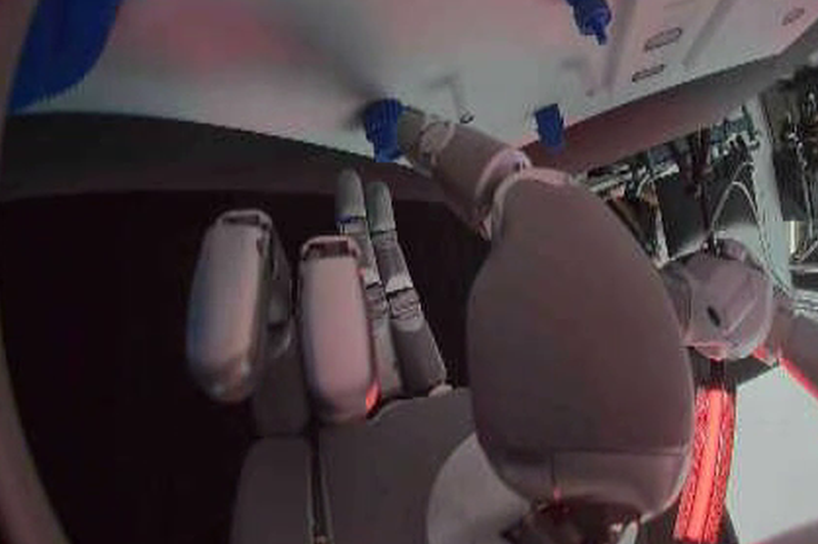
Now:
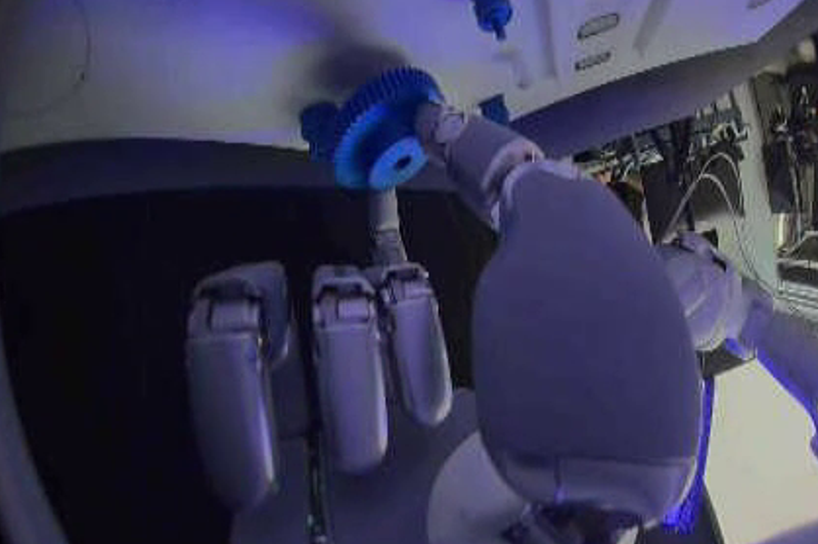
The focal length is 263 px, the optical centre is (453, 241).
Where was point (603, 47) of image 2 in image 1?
[660, 60]
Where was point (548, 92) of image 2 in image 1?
[601, 102]
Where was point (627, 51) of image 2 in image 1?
[677, 64]
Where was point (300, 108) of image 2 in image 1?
[363, 106]
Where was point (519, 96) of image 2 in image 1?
[579, 104]
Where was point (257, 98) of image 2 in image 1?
[319, 90]
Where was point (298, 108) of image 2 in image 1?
[361, 106]
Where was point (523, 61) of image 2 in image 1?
[591, 70]
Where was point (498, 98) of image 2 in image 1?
[553, 107]
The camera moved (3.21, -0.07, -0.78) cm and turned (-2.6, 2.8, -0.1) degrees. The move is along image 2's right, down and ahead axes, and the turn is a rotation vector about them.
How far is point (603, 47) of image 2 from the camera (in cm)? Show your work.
Match in image 1: (660, 60)
Lens distortion: too large to triangulate
Depth ≈ 12.8 cm
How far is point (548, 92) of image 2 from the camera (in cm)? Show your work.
Match in image 1: (601, 102)
Lens distortion: too large to triangulate
Depth ≈ 19.5 cm
